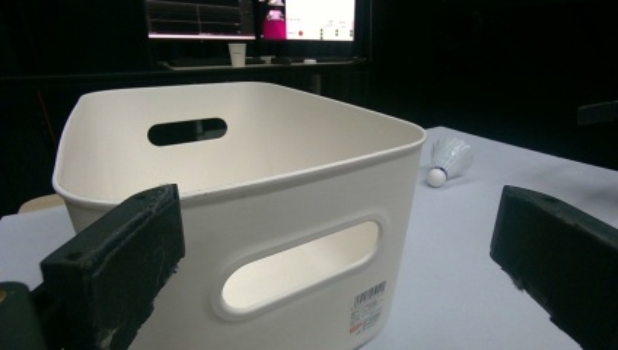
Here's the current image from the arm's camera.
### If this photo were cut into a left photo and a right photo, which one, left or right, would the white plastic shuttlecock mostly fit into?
right

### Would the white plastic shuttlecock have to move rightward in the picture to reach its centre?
no

